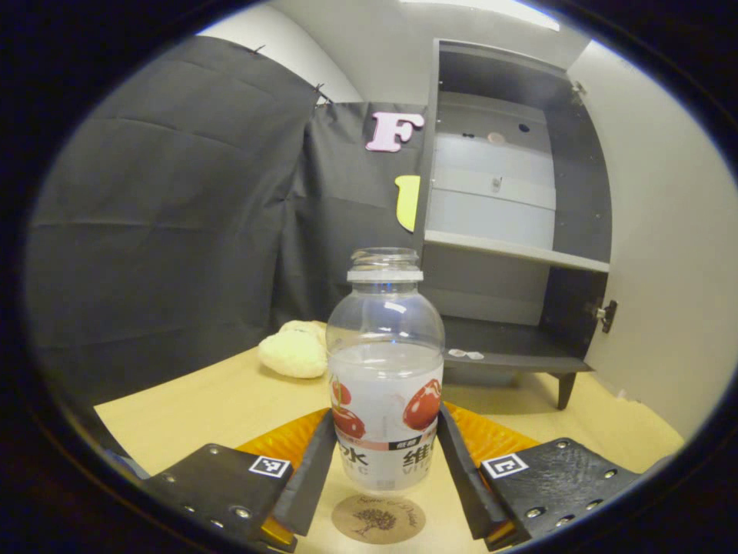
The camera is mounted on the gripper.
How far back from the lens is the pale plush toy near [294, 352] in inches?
19.8in
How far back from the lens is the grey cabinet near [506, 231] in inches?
24.8in
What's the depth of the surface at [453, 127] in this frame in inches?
24.5in
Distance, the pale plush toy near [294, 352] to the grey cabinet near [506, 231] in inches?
26.5in
